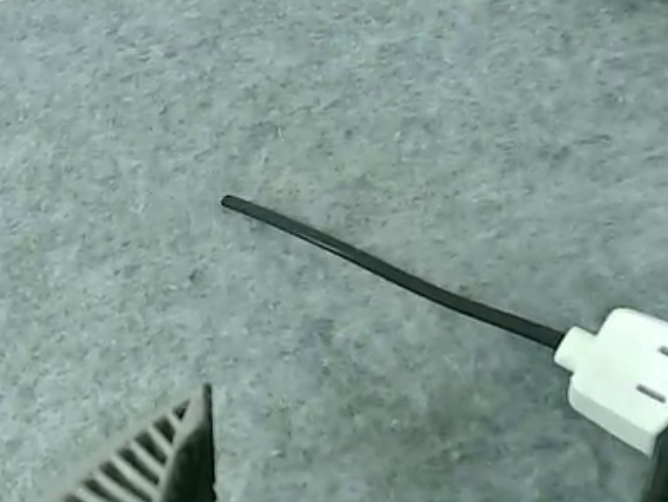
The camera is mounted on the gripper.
* **point (392, 302) camera distance:** 9.5 inches
* **point (633, 169) camera distance:** 9.8 inches
* **point (210, 338) camera distance:** 9.9 inches
* **point (389, 472) camera distance:** 8.4 inches
